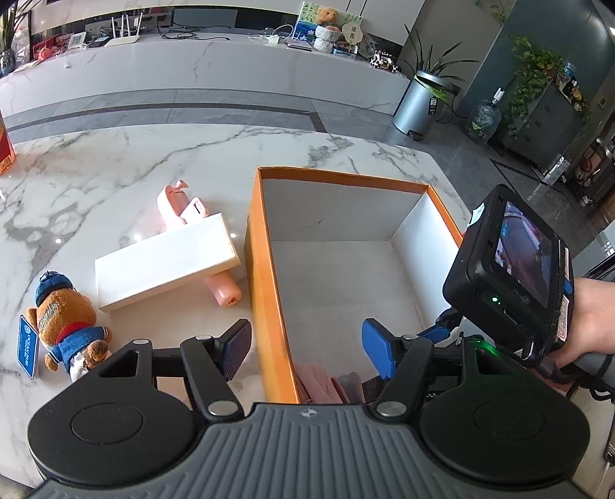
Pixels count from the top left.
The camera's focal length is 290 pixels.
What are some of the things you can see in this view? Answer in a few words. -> open box, plush toys, pink object, plants, handheld device
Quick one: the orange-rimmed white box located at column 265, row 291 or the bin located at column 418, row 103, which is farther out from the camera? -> the bin
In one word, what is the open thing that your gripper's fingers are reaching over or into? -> Box
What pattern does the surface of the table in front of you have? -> It has a white marble pattern with grey veins.
